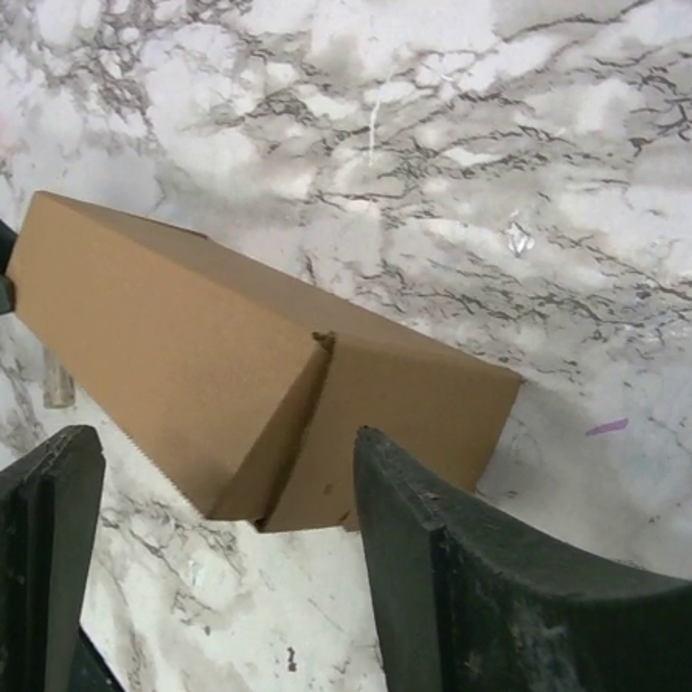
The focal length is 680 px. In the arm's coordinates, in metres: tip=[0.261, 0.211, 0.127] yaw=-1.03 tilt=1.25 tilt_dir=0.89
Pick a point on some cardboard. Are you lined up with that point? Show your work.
Cardboard: at (238, 366)
Spot straight below the gripper: (261, 443)
Error right in the image ≈ -0.008 m
Error up in the image ≈ 0.020 m
Image right, in the arm's axes = (cos(yaw), sin(yaw)) = (cos(-1.03), sin(-1.03)) = (0.515, -0.857)
Image up, in the arm's axes = (-sin(yaw), cos(yaw)) = (0.857, 0.515)
Move = error right · image right + error up · image up = -0.008 · (0.515, -0.857) + 0.020 · (0.857, 0.515) = (0.013, 0.017) m
Target = tip + move = (0.261, 0.211) + (0.013, 0.017) = (0.274, 0.228) m
Distance to move = √(0.013² + 0.017²) = 0.021 m
Lined up (within 0.02 m)? 0.021 ≥ 0.02, so no
